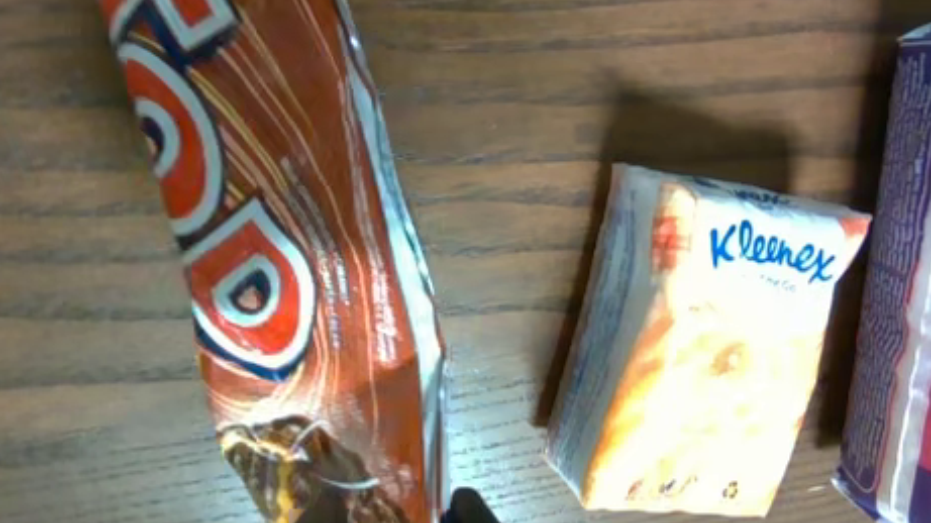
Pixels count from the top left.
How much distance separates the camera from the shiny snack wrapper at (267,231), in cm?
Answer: 11.3
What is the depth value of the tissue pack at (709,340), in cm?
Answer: 12.8
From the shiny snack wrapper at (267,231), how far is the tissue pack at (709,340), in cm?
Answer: 8.7
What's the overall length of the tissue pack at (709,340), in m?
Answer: 0.073
